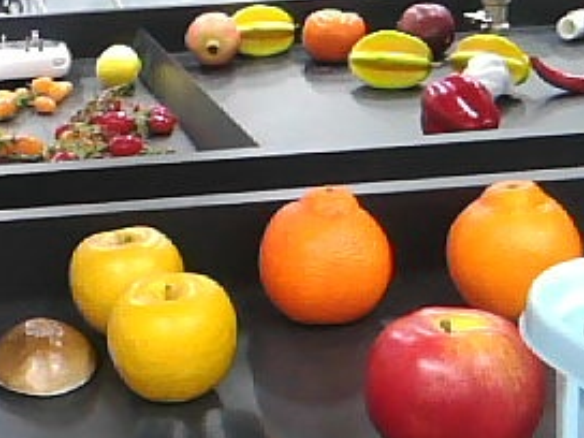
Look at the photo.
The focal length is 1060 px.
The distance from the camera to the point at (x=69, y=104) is 135.1 centimeters.
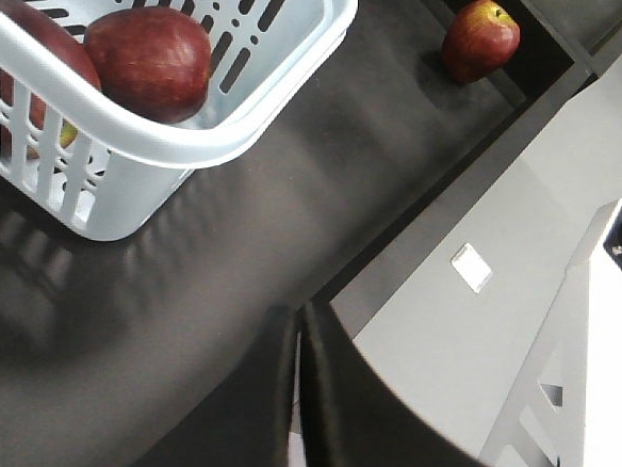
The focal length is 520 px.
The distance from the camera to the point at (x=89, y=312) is 30.1 centimeters.
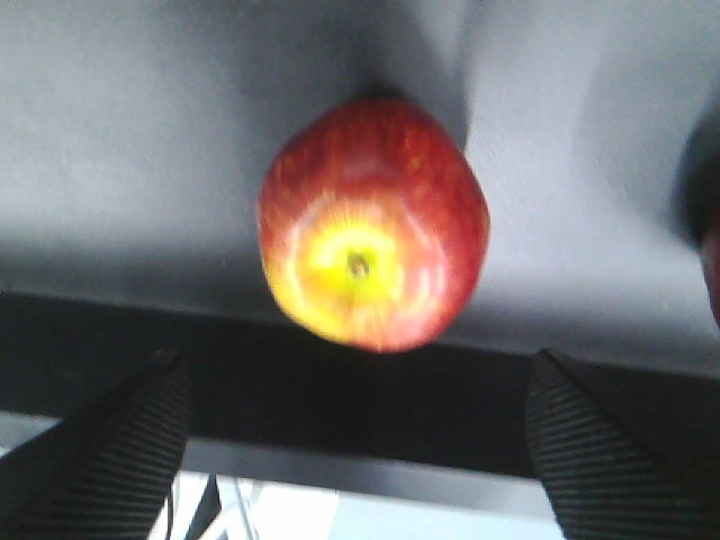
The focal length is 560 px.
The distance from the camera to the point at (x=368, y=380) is 23.9 centimeters.
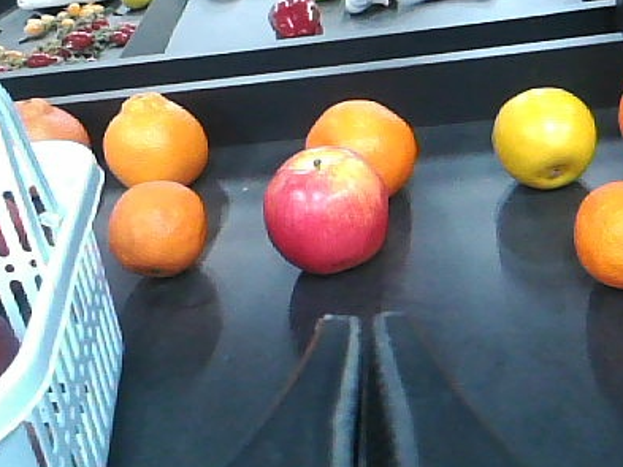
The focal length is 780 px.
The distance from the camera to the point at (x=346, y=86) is 79.9 centimeters.
